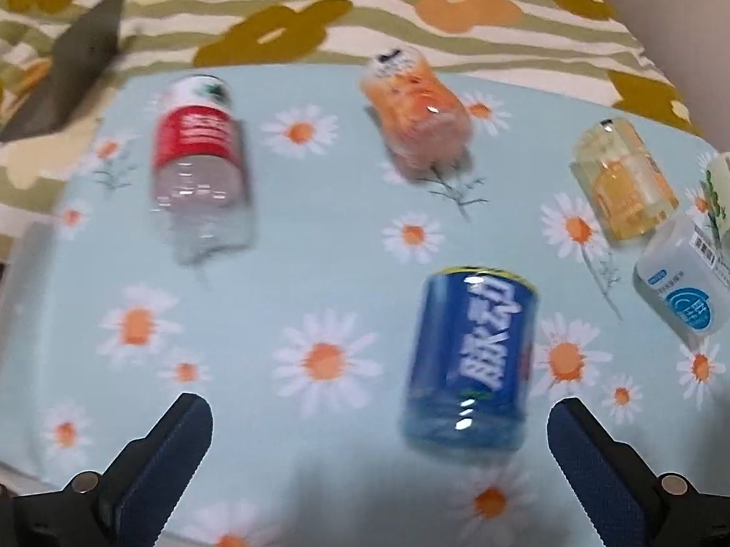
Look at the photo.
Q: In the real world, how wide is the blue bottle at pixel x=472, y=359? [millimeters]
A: ~58mm
